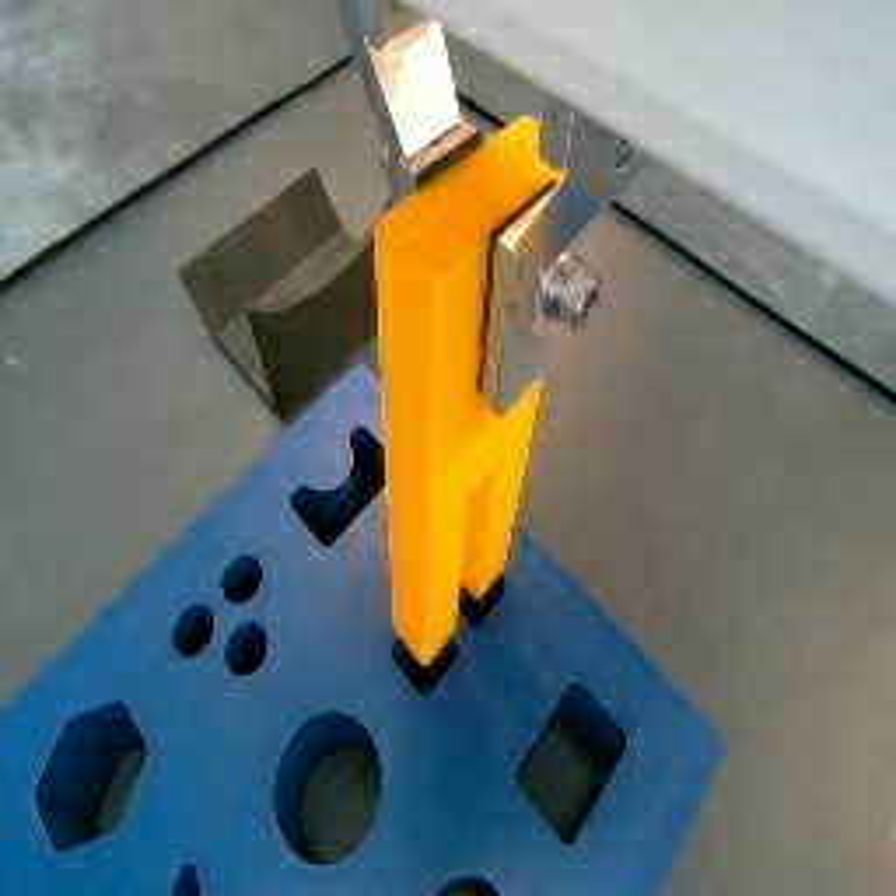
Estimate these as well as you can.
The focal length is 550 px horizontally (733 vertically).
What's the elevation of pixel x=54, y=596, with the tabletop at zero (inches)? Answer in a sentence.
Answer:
Pixel x=54, y=596 is 0.0 in above the tabletop.
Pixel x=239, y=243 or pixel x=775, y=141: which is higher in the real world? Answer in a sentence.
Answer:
The one that's higher is pixel x=775, y=141.
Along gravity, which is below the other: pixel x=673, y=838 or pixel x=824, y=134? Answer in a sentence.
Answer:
Of pixel x=673, y=838 and pixel x=824, y=134, pixel x=673, y=838 is lower.
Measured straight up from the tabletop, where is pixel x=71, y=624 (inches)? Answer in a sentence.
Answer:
Pixel x=71, y=624 is 0.0 in above the tabletop.
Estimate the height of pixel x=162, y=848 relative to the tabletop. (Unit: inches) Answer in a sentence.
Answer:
Pixel x=162, y=848 is 2.0 in above the tabletop.
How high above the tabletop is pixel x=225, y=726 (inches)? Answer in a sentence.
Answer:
Relative to the tabletop, the height of pixel x=225, y=726 is 2.0 in.
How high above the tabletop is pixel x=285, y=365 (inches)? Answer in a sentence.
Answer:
Measured up from the tabletop, pixel x=285, y=365 is at 1.2 in.
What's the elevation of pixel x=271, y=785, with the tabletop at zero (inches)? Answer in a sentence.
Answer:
Measured up from the tabletop, pixel x=271, y=785 is at 2.0 in.
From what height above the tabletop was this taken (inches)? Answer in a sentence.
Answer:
The lens's height over the tabletop is 11.3 in.
